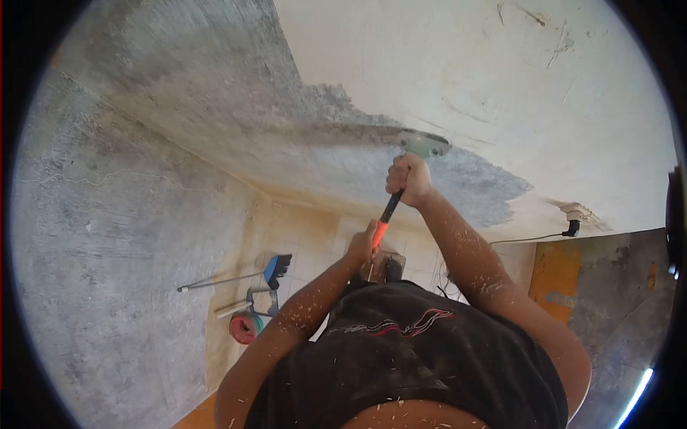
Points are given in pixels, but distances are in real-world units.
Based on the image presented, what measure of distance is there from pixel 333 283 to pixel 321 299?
46mm

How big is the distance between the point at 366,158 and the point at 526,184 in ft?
1.35

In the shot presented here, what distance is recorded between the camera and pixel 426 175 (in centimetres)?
36.2

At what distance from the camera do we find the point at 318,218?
6.145 ft

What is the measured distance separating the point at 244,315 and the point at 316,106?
6.537ft

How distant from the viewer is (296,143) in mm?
558

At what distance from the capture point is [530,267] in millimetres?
1595

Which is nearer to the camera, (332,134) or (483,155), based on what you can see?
(483,155)

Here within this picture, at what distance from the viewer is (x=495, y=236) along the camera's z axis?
35.09 inches

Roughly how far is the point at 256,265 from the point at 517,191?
192.6cm

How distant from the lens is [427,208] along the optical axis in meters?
0.38

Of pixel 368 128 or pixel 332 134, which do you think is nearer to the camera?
pixel 368 128

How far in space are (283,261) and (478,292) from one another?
68.20 inches

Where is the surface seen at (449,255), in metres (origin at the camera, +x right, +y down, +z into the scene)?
(0.185, 0.062, 0.366)

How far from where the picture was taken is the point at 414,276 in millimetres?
1769

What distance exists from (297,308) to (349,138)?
0.37 metres

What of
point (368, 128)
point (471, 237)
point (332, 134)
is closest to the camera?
point (471, 237)

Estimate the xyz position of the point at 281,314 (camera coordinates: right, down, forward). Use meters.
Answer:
(-0.126, 0.178, 0.384)

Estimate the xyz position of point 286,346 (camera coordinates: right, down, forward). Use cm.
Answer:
(-8.9, 18.2, 27.4)

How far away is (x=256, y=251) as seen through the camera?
5.826ft

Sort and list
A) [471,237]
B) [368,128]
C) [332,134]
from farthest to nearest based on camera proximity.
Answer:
[332,134]
[368,128]
[471,237]

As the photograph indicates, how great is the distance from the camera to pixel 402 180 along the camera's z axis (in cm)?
39.1
